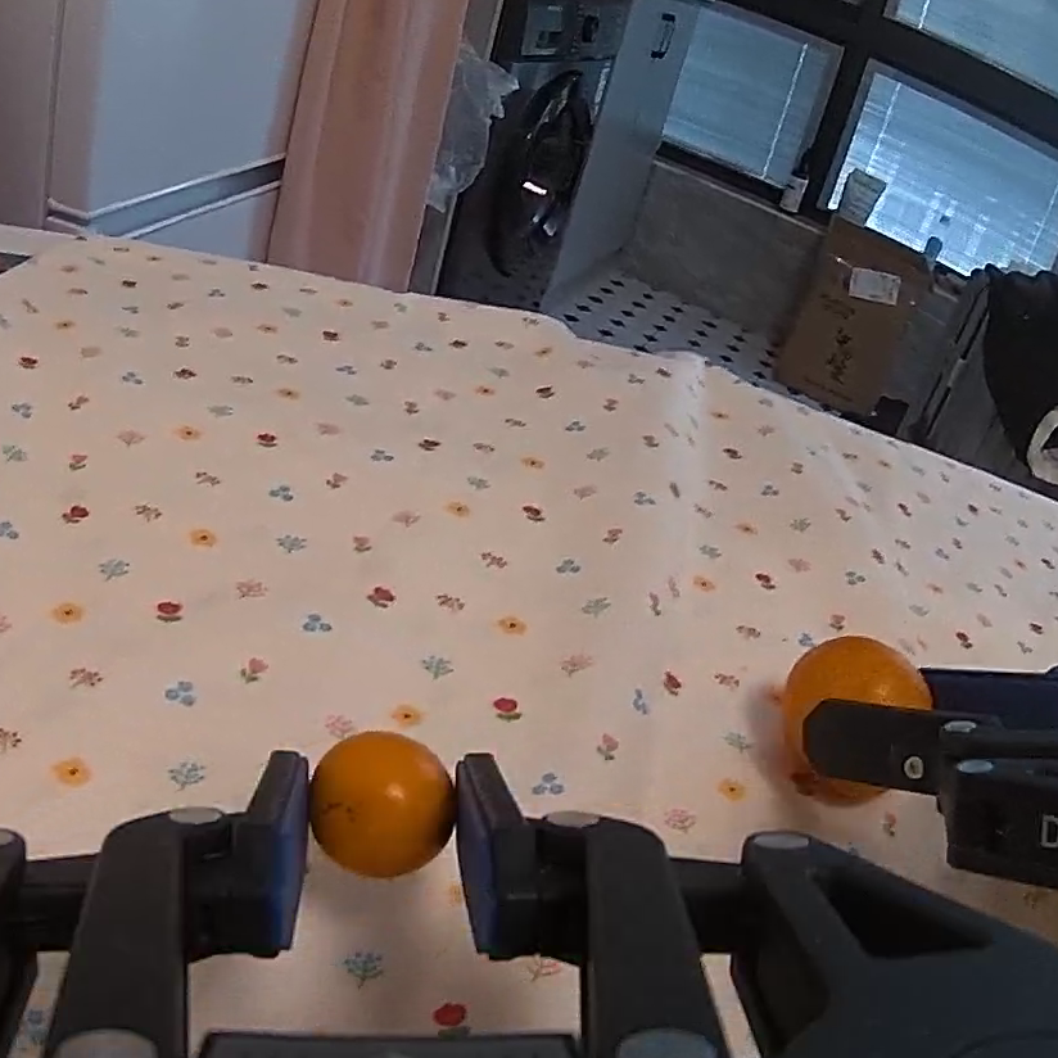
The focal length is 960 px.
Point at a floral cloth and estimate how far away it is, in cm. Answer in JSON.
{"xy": [136, 523], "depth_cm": 26.5}
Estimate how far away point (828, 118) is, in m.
2.306
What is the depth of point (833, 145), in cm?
232.5
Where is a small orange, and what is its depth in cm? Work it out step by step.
Position in the image: (379, 790)
Edges: (381, 731), (381, 877)
Size in pixels = 877 − 731 = 146 px
True size ≈ 2.3 cm
Distance = focal length × true size / size in pixels = 960 × 2.3 / 146 = 15.1 cm
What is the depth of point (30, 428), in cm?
28.7
